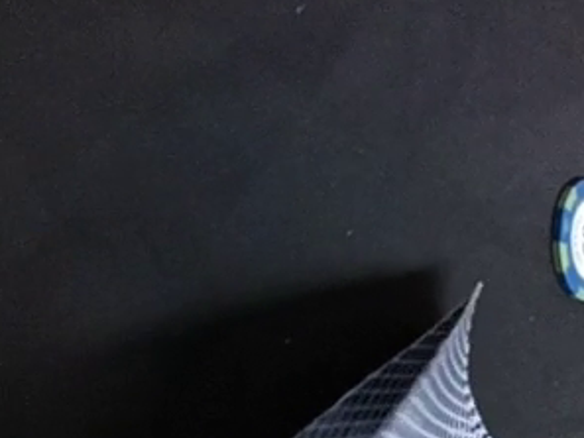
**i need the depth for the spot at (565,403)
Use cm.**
19.4

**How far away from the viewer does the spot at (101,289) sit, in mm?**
105

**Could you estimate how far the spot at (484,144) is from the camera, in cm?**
16.9

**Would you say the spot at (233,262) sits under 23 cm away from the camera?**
Yes.

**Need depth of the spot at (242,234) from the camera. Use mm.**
122

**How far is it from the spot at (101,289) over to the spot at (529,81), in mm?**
136

